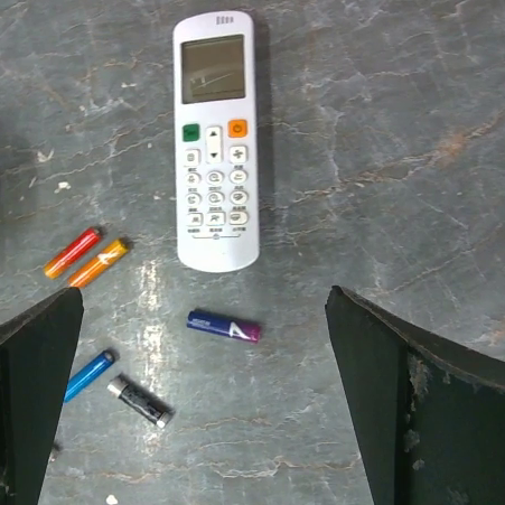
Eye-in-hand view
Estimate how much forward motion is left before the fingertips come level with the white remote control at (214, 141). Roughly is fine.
11cm ahead.

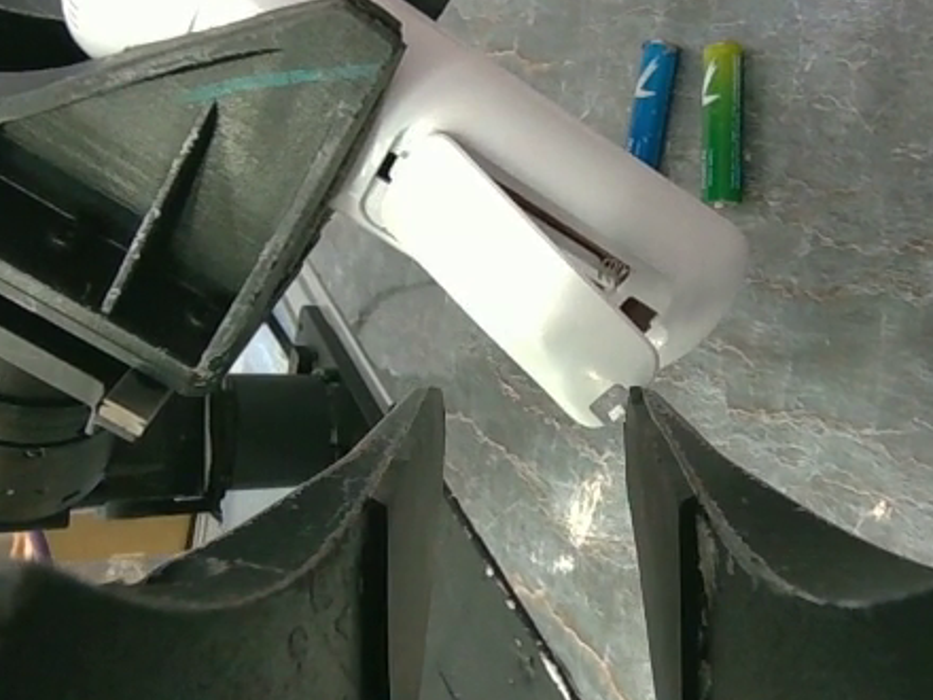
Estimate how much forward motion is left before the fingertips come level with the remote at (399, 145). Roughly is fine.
4cm ahead.

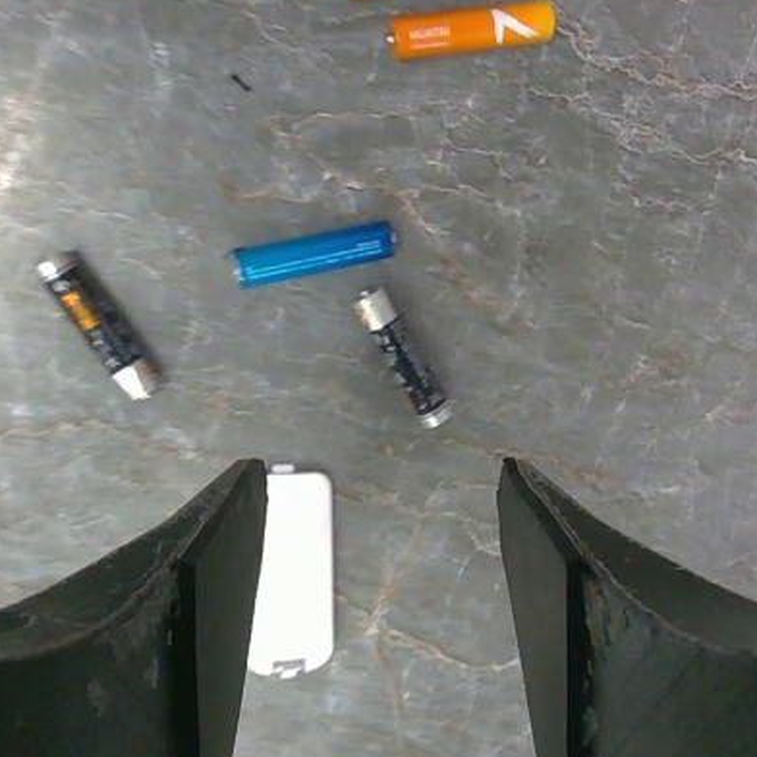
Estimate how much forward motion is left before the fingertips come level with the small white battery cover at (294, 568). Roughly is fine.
2cm ahead.

